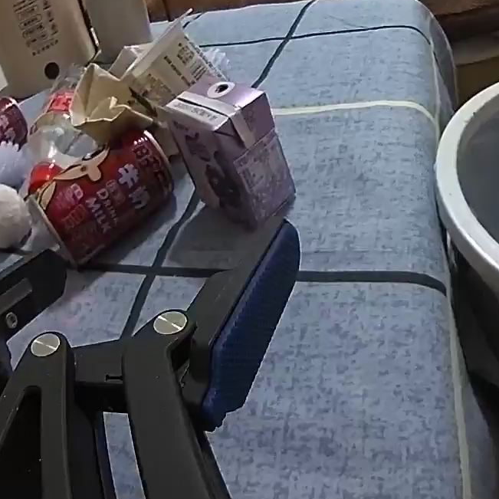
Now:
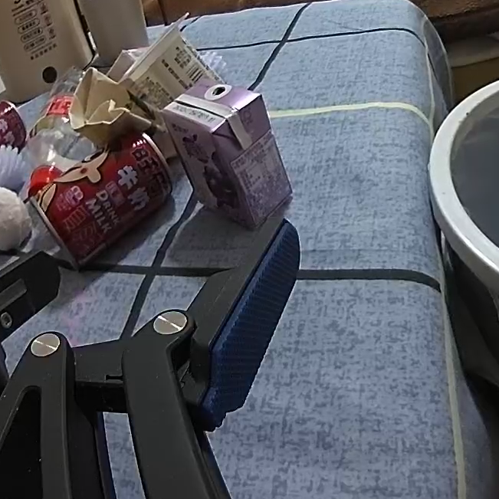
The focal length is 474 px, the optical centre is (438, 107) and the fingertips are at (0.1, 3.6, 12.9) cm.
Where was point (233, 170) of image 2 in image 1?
[235, 169]
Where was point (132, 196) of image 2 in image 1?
[132, 195]
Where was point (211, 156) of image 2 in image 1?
[214, 155]
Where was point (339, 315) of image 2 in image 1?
[342, 318]
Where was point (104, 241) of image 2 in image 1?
[104, 241]
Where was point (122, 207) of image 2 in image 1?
[122, 206]
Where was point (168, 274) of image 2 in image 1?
[168, 275]
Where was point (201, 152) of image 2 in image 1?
[204, 151]
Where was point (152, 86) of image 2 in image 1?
[154, 83]
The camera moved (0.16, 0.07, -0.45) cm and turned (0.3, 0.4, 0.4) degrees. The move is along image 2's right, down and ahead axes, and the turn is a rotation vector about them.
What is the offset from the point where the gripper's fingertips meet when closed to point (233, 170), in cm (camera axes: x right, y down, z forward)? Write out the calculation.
Match in image 1: (235, 169)
Lens distortion: too large to triangulate
Depth by eye ≈ 21.8 cm
Right of the camera ≈ -10.2 cm
Down from the camera ≈ 3.1 cm
Offset = (right, down, depth) - fingertips = (-10.2, 3.1, 21.8) - (0.1, 3.6, 12.9) = (-10.3, -0.5, 8.9) cm
Would the fingertips close on that exact spot? no
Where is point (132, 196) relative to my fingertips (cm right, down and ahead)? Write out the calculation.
Match in image 1: (132, 195)
Lens distortion: too large to triangulate
Depth by eye ≈ 22.4 cm
Right of the camera ≈ -17.4 cm
Down from the camera ≈ 5.0 cm
Offset = (right, down, depth) - fingertips = (-17.4, 5.0, 22.4) - (0.1, 3.6, 12.9) = (-17.5, 1.4, 9.5) cm
Would the fingertips close on that exact spot? no
